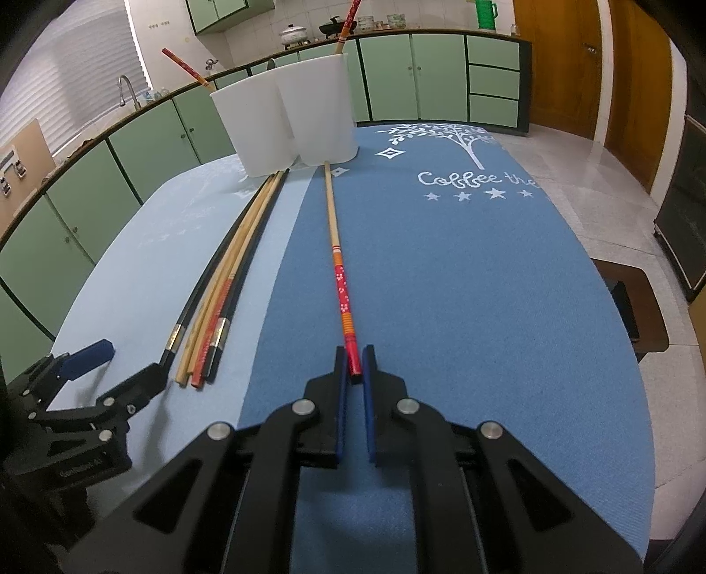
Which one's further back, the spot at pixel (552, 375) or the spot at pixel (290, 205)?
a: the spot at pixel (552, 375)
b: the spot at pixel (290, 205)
b
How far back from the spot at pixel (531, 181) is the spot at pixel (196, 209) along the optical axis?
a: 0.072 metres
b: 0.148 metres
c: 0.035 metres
a
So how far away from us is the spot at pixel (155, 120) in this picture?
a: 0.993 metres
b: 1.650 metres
a
